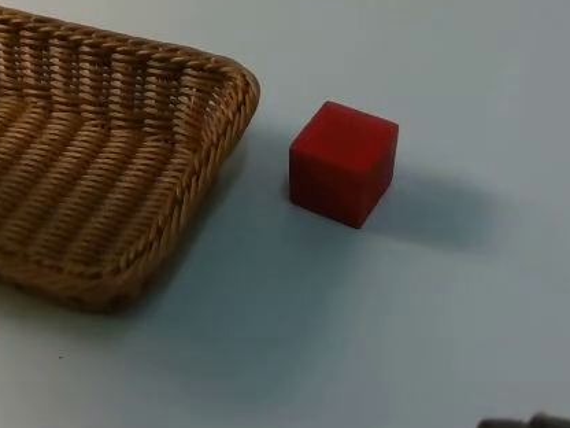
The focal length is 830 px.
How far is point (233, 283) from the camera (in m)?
0.492
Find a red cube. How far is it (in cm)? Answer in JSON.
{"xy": [341, 155], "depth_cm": 48.3}
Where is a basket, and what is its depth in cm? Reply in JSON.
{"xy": [43, 152], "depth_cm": 57.0}
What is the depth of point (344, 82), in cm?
60.9
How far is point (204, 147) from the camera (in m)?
0.482
